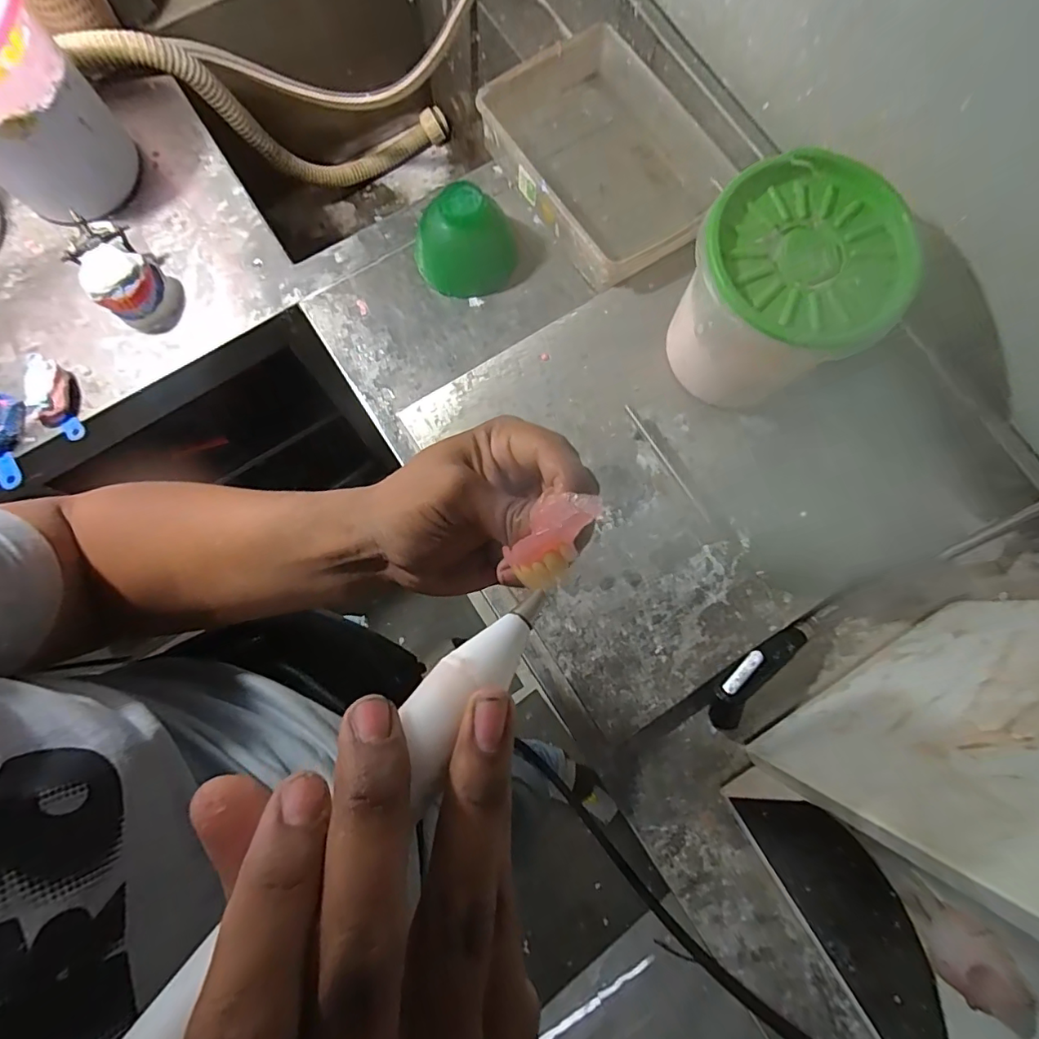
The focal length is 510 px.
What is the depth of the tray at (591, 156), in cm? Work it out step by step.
Endpoints: (536, 54), (683, 246)
Actual size: about 28.9 cm
Apparent size = sqrt((683 - 536)^2 + (246 - 54)^2) = 242 px
Depth = focal length * actual size / apparent size = 510 * 28.9 / 242 = 60.9 cm
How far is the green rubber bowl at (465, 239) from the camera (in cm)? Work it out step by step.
Endpoints: (465, 180), (465, 299)
Actual size: about 13.5 cm
Apparent size = 299 - 180 = 119 px
Depth = focal length * actual size / apparent size = 510 * 13.5 / 119 = 57.9 cm
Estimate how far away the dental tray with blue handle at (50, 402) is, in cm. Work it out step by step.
Endpoints: (30, 354), (79, 440)
Actual size: about 10.8 cm
Apparent size = sqrt((79 - 30)^2 + (440 - 354)^2) = 99 px
Depth = focal length * actual size / apparent size = 510 * 10.8 / 99 = 55.6 cm
